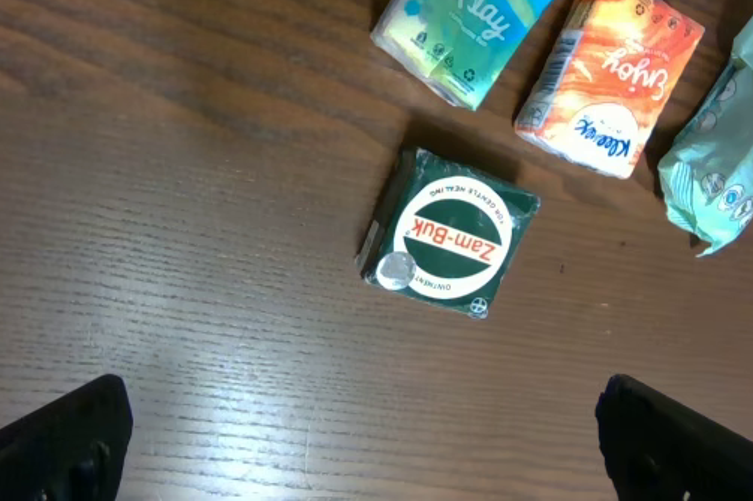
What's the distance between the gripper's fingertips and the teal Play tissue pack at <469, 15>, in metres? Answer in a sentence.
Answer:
The gap from the gripper tips to the teal Play tissue pack at <469, 15> is around 0.151 m.
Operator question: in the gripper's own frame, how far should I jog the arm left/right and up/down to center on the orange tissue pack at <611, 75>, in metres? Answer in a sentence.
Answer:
To line the gripper up with the orange tissue pack at <611, 75> in its own frame, it should move 0.107 m right and 0.042 m up.
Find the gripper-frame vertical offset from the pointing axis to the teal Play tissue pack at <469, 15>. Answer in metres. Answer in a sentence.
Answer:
The up/down offset of the teal Play tissue pack at <469, 15> from the tool axis, in the end effector's frame, is 0.066 m up.
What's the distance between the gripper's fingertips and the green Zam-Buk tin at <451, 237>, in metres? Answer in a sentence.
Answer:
The gap from the gripper tips to the green Zam-Buk tin is around 0.124 m.
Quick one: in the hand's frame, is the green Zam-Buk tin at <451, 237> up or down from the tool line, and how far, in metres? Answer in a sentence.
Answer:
In the tool frame, the vertical correction needed to align with the green Zam-Buk tin at <451, 237> is 0.021 m down.
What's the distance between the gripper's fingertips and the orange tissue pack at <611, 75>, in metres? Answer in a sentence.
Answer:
The gap from the gripper tips to the orange tissue pack at <611, 75> is around 0.183 m.
